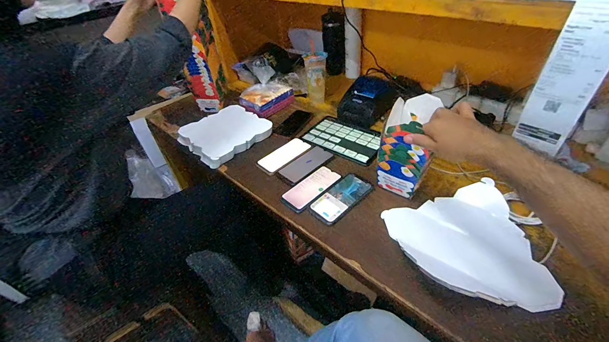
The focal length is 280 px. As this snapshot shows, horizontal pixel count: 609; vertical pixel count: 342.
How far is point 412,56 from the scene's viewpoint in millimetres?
1050

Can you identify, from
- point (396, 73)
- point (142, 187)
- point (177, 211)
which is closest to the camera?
point (177, 211)

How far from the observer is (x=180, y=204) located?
1006 mm

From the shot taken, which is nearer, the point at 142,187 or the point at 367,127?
the point at 367,127

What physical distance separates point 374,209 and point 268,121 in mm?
480

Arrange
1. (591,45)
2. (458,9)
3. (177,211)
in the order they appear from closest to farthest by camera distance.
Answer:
(591,45) → (458,9) → (177,211)

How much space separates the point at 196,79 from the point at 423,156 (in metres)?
0.795

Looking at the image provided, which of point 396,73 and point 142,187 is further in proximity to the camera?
point 142,187

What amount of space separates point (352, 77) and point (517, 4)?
750 millimetres

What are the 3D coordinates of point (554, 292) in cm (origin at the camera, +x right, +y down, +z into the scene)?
(42.9, 20.8, 48.3)

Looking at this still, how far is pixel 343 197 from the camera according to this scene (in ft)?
2.269

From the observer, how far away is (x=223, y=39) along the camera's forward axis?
1.174 m

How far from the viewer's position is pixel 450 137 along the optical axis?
47.9 cm

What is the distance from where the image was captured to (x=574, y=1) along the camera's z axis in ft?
1.448

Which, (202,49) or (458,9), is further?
(202,49)

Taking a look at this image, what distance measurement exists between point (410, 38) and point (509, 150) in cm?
74.8

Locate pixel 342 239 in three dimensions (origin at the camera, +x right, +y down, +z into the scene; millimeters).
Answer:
(83, 150, 616)

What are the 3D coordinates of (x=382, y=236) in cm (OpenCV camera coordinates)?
(16.9, 14.1, 60.9)

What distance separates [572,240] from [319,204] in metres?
0.445

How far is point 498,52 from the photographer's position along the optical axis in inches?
33.51

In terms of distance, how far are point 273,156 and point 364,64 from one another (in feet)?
1.982

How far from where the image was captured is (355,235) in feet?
2.036

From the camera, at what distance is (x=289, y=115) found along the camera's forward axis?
1.023 meters
